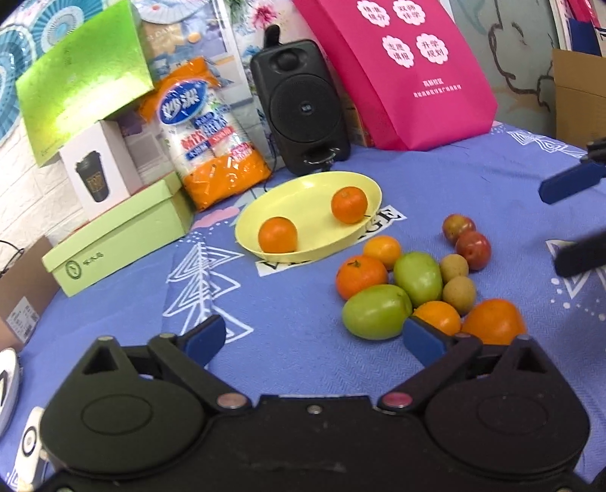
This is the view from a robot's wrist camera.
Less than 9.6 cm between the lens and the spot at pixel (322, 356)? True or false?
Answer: false
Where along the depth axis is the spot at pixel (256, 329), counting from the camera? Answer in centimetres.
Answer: about 22.0 cm
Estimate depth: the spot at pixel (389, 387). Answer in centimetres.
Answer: about 15.2 cm
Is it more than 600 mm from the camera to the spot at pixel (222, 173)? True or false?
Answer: false
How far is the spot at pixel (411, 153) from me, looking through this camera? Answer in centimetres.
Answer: about 40.9 cm
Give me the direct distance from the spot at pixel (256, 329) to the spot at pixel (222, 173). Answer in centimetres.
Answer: about 31.4 cm
